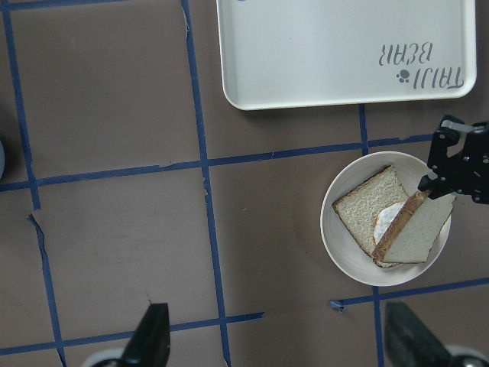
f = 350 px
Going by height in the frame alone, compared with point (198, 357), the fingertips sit higher.
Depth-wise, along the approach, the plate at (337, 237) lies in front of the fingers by 36.6 centimeters.
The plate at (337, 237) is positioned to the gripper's right.
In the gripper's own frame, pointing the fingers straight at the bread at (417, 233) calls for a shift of 21.7 centimeters to the right and 4.5 centimeters down.
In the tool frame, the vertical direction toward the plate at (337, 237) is down.
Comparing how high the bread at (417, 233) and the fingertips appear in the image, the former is higher.
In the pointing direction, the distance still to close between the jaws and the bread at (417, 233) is 31.9 centimeters.
